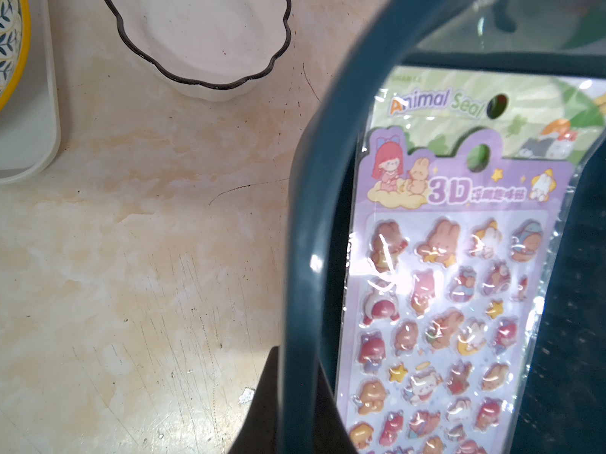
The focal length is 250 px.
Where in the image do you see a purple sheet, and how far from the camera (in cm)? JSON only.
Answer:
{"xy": [446, 298], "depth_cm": 12.0}

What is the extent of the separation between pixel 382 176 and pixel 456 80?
4.0 centimetres

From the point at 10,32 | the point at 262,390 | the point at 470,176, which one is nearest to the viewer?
the point at 262,390

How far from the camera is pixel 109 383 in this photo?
0.182 meters

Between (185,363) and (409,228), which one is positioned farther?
(185,363)

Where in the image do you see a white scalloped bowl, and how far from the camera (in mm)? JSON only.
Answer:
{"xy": [206, 38], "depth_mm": 217}

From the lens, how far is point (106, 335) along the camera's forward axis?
18.4 cm

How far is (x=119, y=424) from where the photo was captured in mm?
183

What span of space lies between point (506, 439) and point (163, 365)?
22.6 centimetres

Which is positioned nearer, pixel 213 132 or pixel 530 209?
pixel 530 209

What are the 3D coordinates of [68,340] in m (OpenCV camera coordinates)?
(-0.170, 0.077, 0.175)

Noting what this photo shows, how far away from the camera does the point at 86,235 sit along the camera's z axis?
18.3 cm

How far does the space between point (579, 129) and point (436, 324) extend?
0.095m

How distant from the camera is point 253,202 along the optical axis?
0.755 feet

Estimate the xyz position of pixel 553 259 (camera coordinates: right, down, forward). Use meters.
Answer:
(0.117, 0.014, 0.127)

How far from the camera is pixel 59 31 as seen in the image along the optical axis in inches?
7.26

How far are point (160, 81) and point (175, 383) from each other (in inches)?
9.26

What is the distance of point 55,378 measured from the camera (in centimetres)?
17.1

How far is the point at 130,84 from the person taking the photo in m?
0.201
